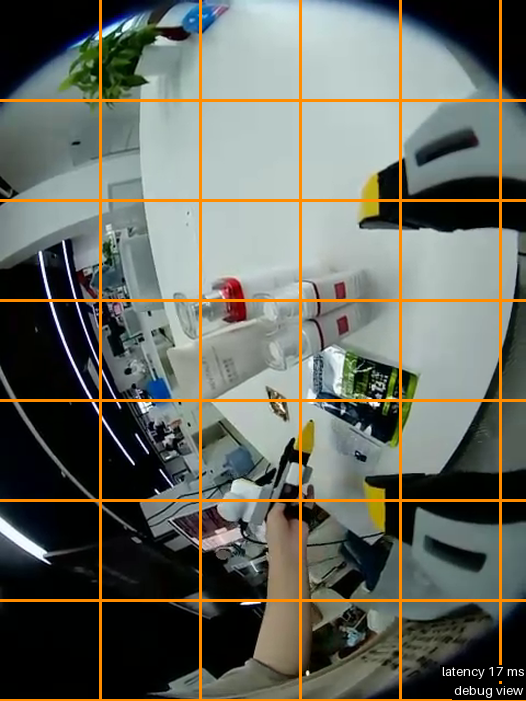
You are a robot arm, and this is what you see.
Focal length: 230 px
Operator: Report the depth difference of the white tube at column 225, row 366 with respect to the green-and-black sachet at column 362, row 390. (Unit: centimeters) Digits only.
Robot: -6.2
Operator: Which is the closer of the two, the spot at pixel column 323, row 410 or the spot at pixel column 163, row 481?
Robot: spot at pixel column 323, row 410
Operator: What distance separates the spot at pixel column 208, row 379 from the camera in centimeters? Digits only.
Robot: 19.4
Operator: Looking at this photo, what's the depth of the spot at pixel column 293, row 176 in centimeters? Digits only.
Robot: 21.1
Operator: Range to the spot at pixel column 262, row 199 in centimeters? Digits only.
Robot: 26.9
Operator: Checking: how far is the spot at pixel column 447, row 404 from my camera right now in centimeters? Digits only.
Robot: 16.9
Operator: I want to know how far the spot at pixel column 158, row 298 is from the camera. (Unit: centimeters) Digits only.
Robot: 112.6
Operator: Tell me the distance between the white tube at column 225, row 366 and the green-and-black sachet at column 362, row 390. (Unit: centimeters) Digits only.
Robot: 16.9
